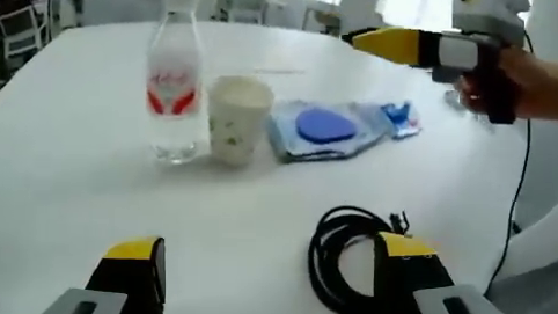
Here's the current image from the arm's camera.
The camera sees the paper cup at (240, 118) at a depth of 23.1 cm.
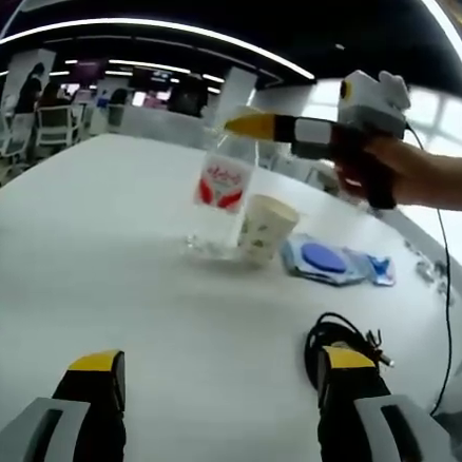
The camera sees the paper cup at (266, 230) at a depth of 26.1 cm.
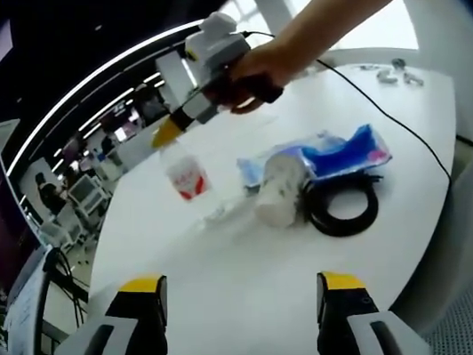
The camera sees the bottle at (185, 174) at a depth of 26.2 cm.
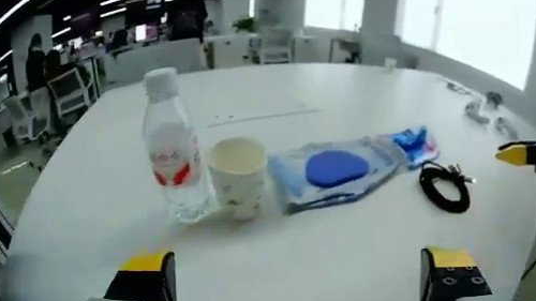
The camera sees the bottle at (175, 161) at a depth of 20.0 cm.
